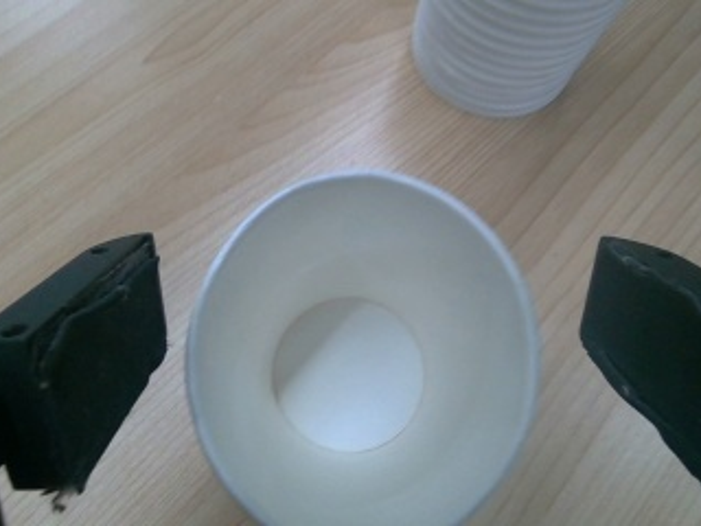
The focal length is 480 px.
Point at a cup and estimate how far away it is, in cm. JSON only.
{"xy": [500, 49], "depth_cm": 16.7}
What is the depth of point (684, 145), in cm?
20.2
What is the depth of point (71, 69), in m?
0.206
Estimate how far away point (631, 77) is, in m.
0.211
